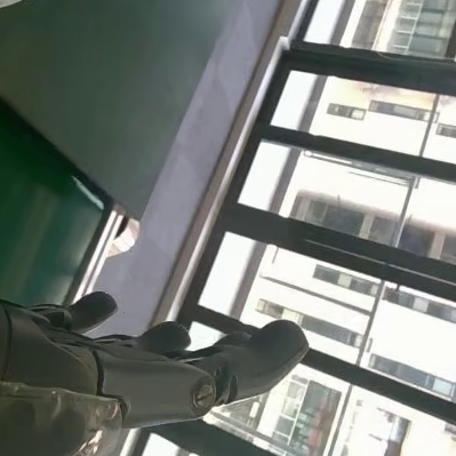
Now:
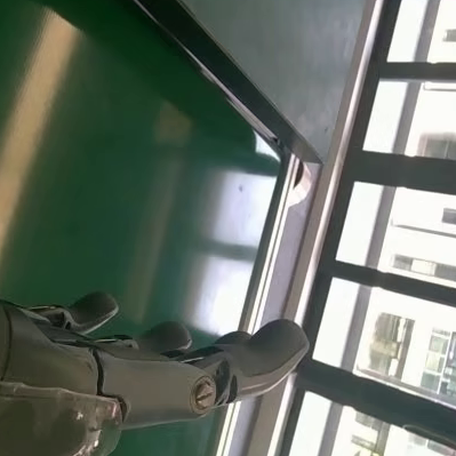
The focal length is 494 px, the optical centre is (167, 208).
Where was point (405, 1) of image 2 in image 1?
[293, 73]
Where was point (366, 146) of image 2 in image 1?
[241, 200]
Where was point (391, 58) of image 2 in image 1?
[274, 122]
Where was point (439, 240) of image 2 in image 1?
[297, 295]
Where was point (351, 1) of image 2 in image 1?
[184, 70]
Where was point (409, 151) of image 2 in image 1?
[283, 211]
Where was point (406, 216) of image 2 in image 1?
[273, 268]
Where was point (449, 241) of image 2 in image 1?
[306, 297]
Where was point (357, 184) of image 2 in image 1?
[227, 234]
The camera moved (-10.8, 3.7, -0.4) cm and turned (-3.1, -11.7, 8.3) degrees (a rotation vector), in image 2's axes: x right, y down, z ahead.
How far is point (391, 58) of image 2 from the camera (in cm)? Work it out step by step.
Same point in image 1: (274, 122)
Lens distortion: small
Corrected for the turn = (274, 122) rotated by (3.1, 11.7, -8.3) degrees = (371, 64)
Parallax in x = 371 - 391 = -20 px
Pixels from centre = 371 - 167 = 204 px
Depth = (focal length × move right - pixels from centre × move ahead) / parallax = (494 × (-10.8) - 204 × (-0.4)) / (-20) = (-5335.2 - (-81.6)) / (-20) = -5253.6 / (-20) = 262.7 cm
